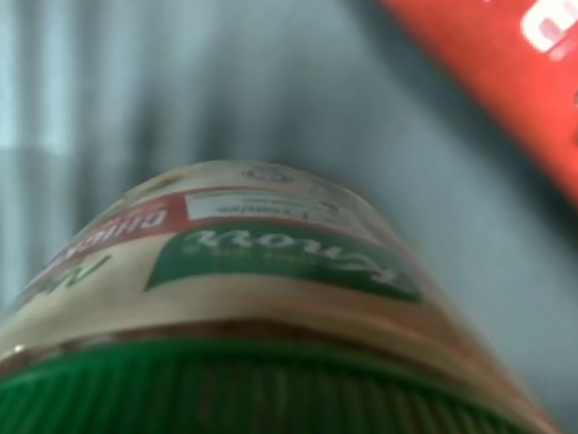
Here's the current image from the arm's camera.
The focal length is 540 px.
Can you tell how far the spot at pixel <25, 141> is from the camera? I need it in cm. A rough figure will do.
10 cm.
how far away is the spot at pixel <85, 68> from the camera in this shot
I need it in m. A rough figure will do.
0.09 m.
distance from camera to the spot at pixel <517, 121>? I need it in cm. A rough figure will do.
8 cm.
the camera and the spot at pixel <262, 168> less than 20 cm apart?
Yes.
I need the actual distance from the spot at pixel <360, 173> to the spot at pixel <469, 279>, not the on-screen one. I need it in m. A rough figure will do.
0.03 m.
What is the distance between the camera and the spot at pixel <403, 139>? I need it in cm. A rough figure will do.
9 cm.
